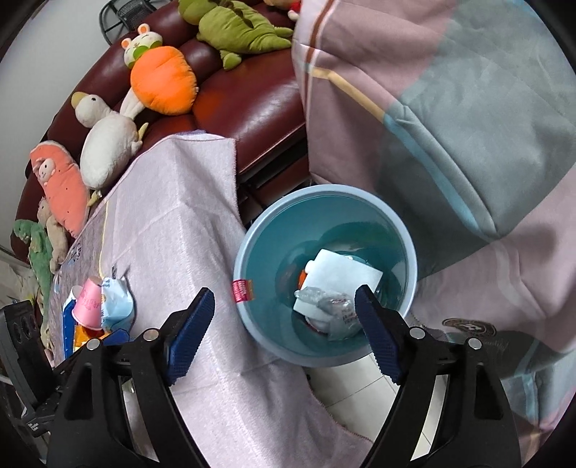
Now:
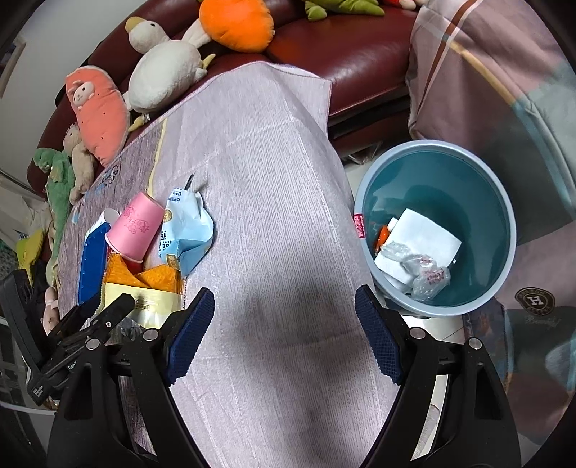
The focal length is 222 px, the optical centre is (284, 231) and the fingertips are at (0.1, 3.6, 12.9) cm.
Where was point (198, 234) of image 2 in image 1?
[124, 310]
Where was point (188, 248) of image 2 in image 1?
[116, 322]
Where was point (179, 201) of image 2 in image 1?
[109, 286]
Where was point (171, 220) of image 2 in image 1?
[105, 301]
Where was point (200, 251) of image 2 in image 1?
[126, 322]
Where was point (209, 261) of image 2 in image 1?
[135, 328]
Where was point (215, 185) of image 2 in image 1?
[134, 269]
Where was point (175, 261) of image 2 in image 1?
[110, 331]
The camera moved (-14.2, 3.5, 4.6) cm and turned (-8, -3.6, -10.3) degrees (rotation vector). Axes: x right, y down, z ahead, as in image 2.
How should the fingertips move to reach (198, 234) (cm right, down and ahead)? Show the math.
Match in image 1: (124, 310)
Lens distortion: too large to triangulate
Depth by eye ≈ 22.6 cm
Right of the camera ≈ -9.2 cm
Down from the camera ≈ 0.3 cm
Offset = (right, down, depth) - fingertips = (-9.2, 0.3, 22.6) - (0.1, 3.6, 12.9) = (-9.3, -3.3, 9.7) cm
If I closed now, would that point be between the fingertips? no
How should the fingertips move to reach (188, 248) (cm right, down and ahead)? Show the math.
Match in image 1: (116, 322)
Lens distortion: too large to triangulate
Depth by eye ≈ 21.3 cm
Right of the camera ≈ -9.8 cm
Down from the camera ≈ 1.7 cm
Offset = (right, down, depth) - fingertips = (-9.8, 1.7, 21.3) - (0.1, 3.6, 12.9) = (-9.9, -1.9, 8.4) cm
If I closed now, would that point be between the fingertips? no
